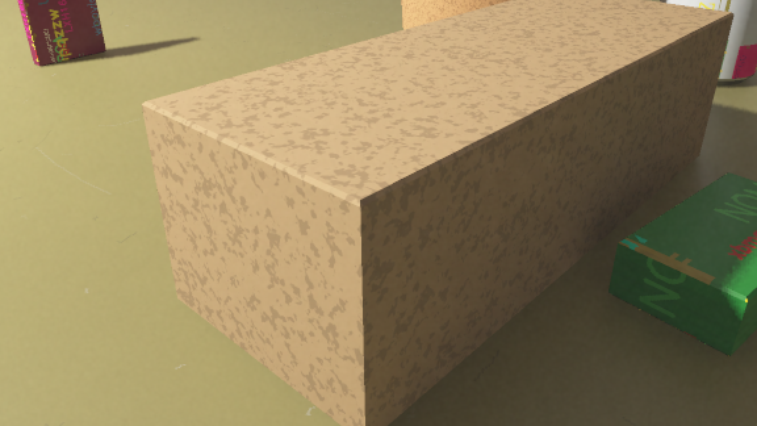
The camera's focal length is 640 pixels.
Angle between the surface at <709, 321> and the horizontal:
90 degrees
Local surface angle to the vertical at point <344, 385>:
0 degrees
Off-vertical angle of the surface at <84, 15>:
0 degrees
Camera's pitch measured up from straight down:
60 degrees
